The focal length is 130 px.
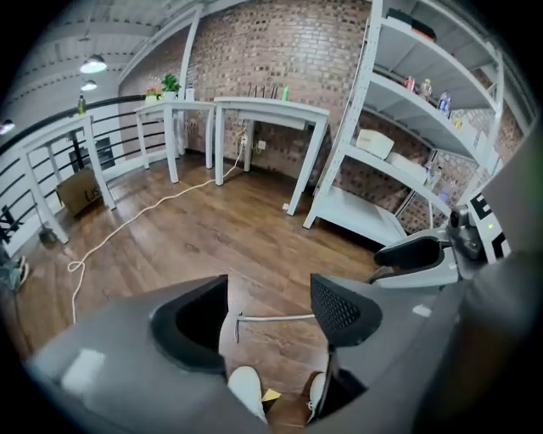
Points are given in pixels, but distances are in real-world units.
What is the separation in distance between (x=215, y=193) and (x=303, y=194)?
2.875 ft

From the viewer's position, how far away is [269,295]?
510 millimetres

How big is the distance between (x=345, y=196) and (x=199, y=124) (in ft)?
6.808

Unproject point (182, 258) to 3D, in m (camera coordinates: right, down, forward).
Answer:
(-0.438, 0.220, 0.543)

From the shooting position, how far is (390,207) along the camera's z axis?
3.583 ft

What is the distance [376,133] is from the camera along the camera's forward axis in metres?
0.500

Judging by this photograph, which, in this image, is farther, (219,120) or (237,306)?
(219,120)

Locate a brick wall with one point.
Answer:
[288, 43]

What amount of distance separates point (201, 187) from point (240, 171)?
571 mm

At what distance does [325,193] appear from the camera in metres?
0.732

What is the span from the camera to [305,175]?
0.785 m

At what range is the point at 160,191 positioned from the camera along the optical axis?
2.969 ft

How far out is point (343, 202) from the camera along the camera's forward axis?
98.2cm

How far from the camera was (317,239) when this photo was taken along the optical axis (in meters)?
0.848

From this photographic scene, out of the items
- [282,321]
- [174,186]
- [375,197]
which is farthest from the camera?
[375,197]

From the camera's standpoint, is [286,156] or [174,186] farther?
[286,156]

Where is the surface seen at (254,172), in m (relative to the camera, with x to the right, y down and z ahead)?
(-0.202, -0.530, 1.548)

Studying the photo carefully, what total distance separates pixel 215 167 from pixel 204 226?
0.588 meters
